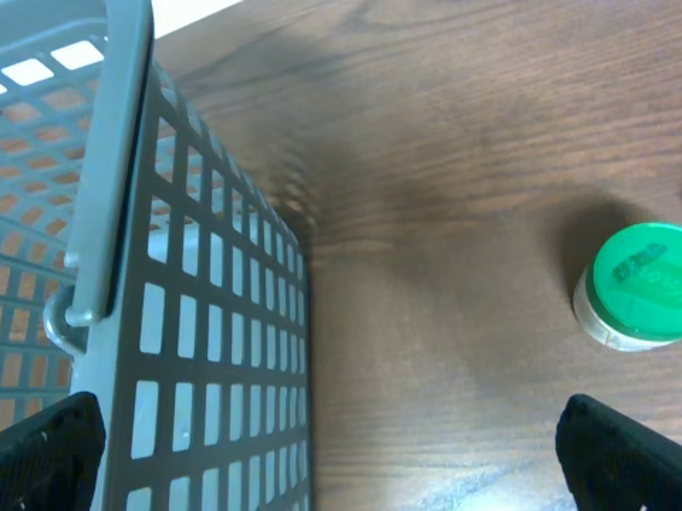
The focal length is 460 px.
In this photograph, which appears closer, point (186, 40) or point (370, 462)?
point (370, 462)

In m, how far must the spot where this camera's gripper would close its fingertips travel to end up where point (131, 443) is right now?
0.088

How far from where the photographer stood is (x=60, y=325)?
0.124 meters

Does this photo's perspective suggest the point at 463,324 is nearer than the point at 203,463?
No

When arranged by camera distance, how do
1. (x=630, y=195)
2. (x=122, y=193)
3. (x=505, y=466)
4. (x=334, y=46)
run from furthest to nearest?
(x=334, y=46), (x=630, y=195), (x=505, y=466), (x=122, y=193)

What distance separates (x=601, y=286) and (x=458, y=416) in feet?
0.478

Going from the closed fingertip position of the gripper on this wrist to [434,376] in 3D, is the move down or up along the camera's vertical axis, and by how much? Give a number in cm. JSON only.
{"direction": "down", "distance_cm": 6.0}

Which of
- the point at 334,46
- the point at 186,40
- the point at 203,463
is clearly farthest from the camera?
the point at 186,40

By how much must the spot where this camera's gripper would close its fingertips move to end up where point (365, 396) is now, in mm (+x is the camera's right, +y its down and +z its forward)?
(23, 79, 275)

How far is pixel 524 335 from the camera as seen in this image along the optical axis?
1.138 feet

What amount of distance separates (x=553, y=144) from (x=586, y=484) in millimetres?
348

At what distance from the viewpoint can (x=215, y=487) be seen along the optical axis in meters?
0.198

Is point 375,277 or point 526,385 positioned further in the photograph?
point 375,277

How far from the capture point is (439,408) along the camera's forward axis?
351 millimetres

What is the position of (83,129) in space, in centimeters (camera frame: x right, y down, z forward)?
(-16.2, -7.9, 28.4)

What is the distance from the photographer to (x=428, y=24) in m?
0.452

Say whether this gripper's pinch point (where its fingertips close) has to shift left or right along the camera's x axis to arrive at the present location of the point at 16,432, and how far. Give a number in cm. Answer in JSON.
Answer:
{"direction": "left", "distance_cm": 5.0}

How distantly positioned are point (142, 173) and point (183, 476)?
0.381ft

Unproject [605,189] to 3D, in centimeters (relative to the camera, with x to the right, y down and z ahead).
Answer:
(20.4, -5.1, 35.8)

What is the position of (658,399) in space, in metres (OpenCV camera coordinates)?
(0.213, 0.097, 0.311)

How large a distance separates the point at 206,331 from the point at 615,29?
0.413 m

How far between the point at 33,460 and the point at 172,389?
0.105 metres

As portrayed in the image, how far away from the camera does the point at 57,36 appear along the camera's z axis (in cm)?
21.7

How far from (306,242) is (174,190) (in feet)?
0.771

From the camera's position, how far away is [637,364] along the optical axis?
0.320m

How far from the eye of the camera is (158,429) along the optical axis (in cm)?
16.4

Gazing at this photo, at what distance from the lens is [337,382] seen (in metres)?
0.380
